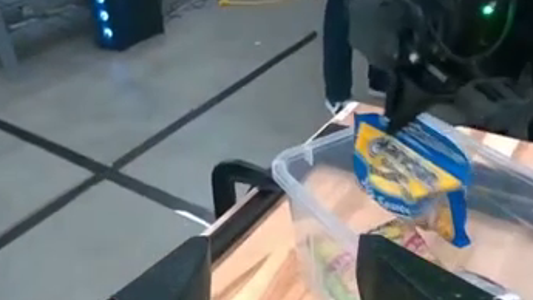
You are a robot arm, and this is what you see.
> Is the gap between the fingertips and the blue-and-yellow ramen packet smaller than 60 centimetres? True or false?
true
